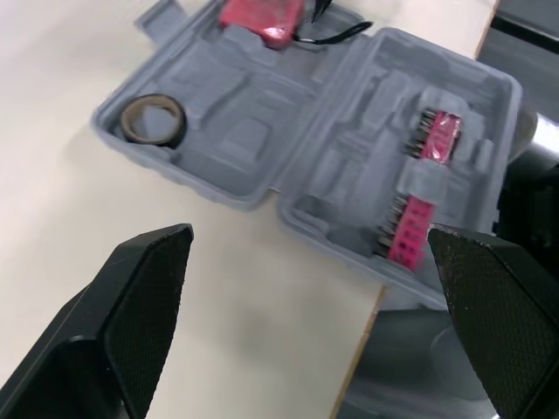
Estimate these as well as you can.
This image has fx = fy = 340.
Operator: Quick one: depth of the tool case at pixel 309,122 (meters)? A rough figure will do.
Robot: around 0.23 meters
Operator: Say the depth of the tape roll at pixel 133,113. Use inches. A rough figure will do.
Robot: around 9 inches
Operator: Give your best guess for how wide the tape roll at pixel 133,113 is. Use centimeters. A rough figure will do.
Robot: around 4 centimeters
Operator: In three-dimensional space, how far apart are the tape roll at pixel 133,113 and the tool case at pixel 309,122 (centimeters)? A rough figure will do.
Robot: around 12 centimeters
